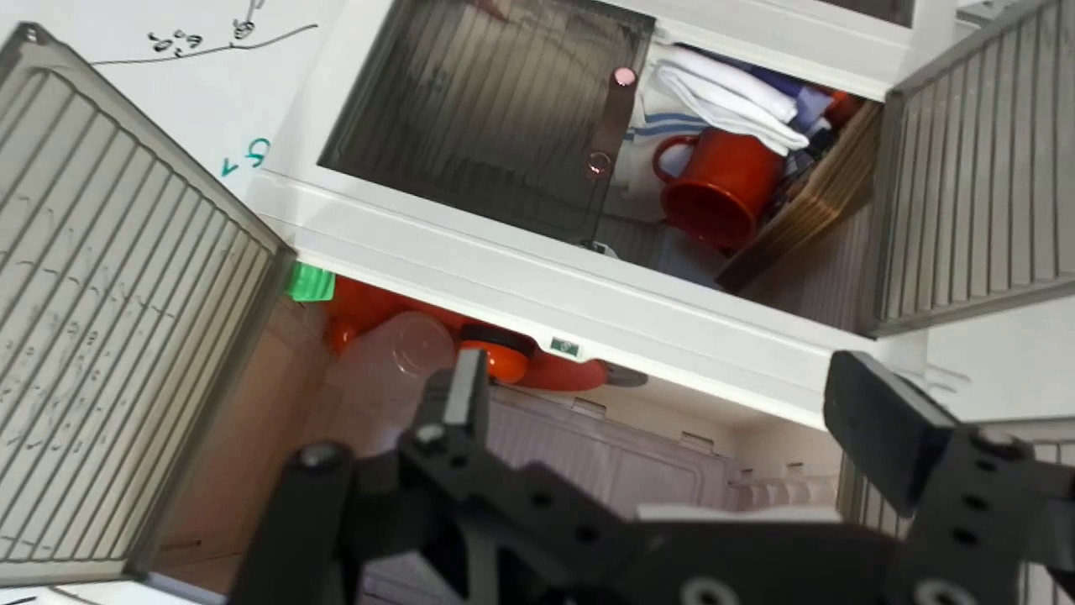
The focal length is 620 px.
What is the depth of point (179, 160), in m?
0.313
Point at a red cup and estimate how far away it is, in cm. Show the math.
Pixel: (715, 198)
Edges: (687, 233), (730, 133)
Size in the image = √((730 - 687)² + (233 - 133)²) = 109 px
Actual size ≈ 10.4 cm
Depth = focal length · actual size / size in the image = 620 · 10.4 / 109 = 59.2 cm
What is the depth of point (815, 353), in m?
0.402
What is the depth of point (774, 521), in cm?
9.7
